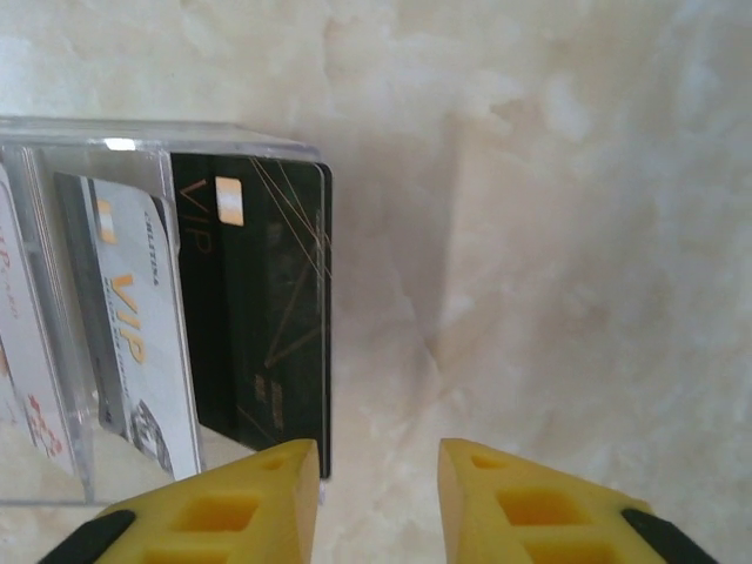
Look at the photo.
the black credit card at (264, 316) left or right of hand:
Left.
range to the white VIP card at (135, 316) from gripper tips:
3 inches.
Up or down in image to aim the jaws at the black credit card at (264, 316):
Up.
